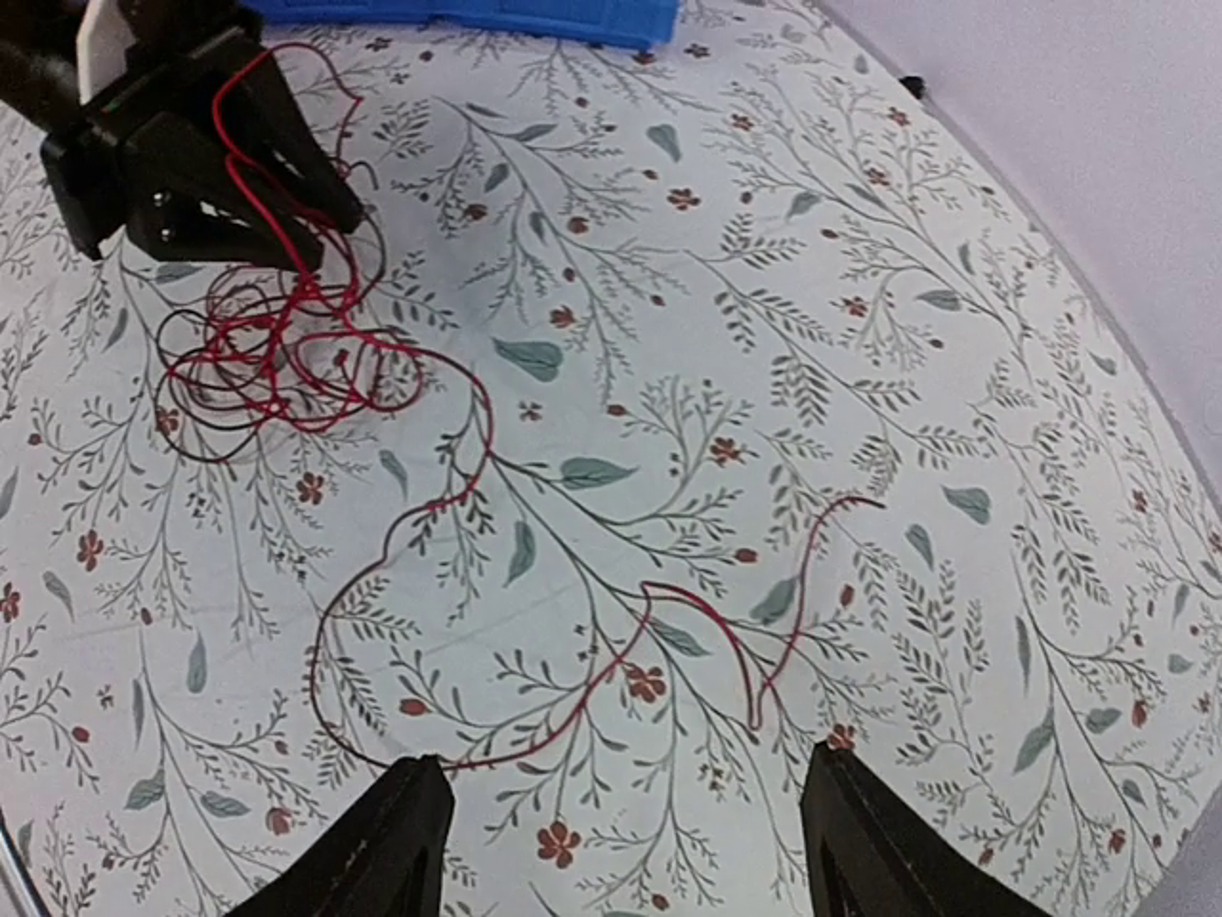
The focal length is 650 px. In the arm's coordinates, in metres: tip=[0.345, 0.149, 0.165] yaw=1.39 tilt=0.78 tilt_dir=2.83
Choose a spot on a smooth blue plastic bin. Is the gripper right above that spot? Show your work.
Smooth blue plastic bin: pixel (634, 23)
Going straight down, the gripper lands at: (571, 717)
Offset right in the image ≈ 0.034 m
Offset up in the image ≈ 0.370 m
Image right, in the arm's axes = (cos(yaw), sin(yaw)) = (cos(1.39), sin(1.39)) = (0.180, 0.984)
Image up, in the arm's axes = (-sin(yaw), cos(yaw)) = (-0.984, 0.180)
Move = offset right · image right + offset up · image up = 0.034 · (0.180, 0.984) + 0.370 · (-0.984, 0.180) = (-0.358, 0.100) m
New position = tip + move = (0.345, 0.149) + (-0.358, 0.100) = (-0.013, 0.249) m
Distance to move = √((-0.358)² + 0.100²) = 0.372 m
Lined up (within 0.02 m)? 0.372 ≥ 0.02, so no
